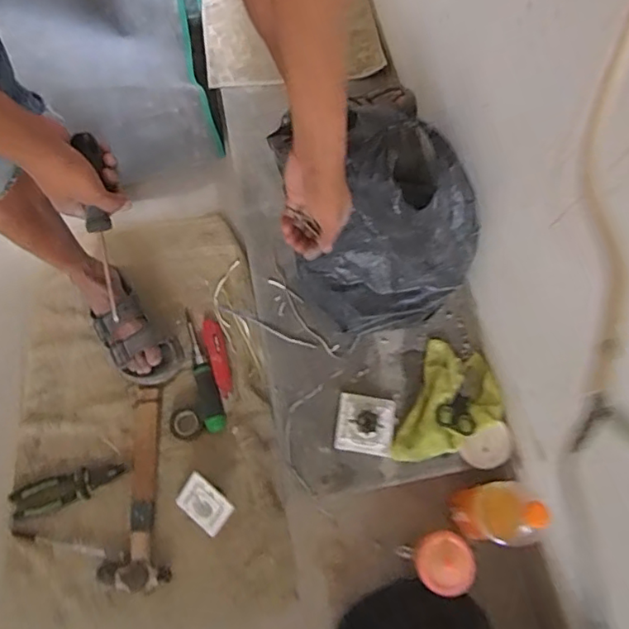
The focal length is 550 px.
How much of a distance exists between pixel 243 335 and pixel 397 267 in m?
0.33

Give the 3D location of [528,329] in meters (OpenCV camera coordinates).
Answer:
(0.304, 0.017, 0.799)

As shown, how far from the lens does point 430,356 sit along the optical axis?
95.1 cm

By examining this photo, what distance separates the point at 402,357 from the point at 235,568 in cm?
42.9

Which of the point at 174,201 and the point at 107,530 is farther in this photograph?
the point at 174,201

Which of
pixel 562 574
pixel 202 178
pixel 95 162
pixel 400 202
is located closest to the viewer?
pixel 95 162

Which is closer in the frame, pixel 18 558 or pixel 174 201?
pixel 18 558

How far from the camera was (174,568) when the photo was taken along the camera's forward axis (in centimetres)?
91.3

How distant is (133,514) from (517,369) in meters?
0.65

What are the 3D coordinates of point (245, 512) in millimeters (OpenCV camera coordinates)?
(-114, 314, 934)

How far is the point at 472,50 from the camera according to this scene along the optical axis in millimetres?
767

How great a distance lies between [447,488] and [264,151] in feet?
2.25

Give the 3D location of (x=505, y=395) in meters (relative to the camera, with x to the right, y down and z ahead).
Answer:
(0.300, 0.122, 0.895)

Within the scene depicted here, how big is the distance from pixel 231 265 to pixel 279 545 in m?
0.49

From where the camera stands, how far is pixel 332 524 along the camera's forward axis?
95.9 centimetres

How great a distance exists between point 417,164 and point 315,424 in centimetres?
47.4

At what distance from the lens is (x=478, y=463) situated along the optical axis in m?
0.90

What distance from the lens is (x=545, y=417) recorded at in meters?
0.79

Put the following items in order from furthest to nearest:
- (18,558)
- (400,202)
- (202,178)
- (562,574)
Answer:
(202,178), (18,558), (562,574), (400,202)

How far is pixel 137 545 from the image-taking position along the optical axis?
2.976ft

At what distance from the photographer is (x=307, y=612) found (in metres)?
0.92

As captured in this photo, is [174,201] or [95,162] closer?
[95,162]

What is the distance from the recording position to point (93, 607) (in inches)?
34.85
